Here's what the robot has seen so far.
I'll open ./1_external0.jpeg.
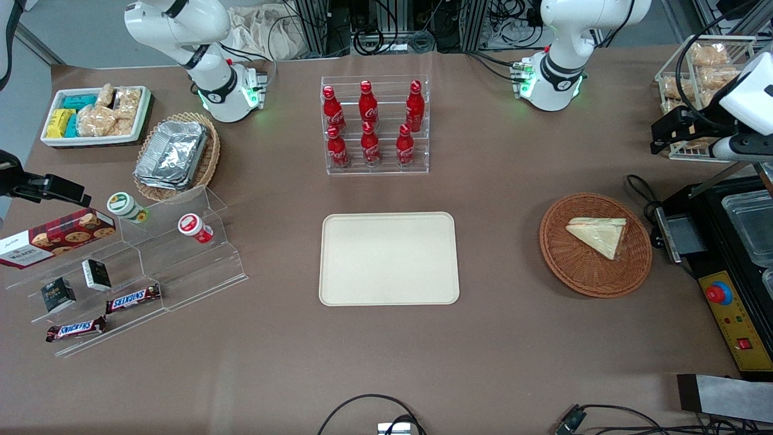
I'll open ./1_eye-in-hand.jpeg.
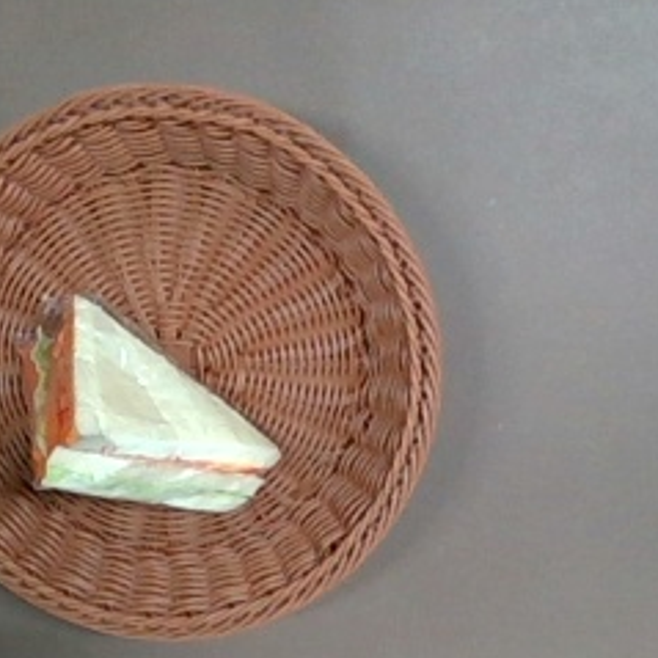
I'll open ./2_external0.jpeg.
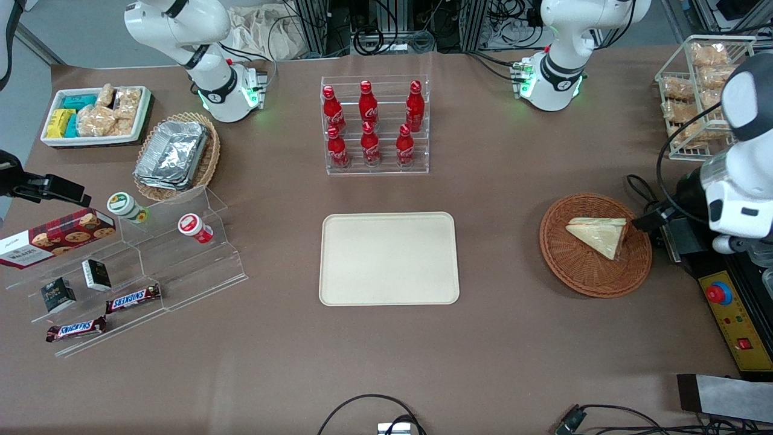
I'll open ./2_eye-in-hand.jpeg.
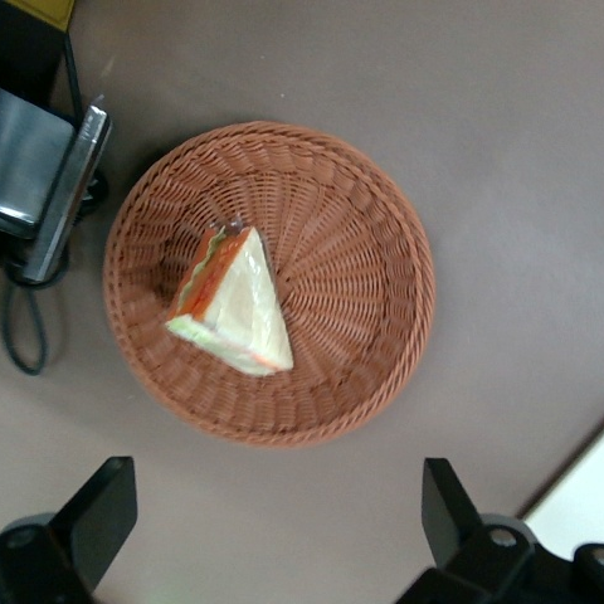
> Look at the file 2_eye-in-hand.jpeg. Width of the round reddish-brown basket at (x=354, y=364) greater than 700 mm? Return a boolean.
false
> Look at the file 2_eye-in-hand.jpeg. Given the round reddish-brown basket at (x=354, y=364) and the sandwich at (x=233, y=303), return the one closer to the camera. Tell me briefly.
The sandwich, it seems.
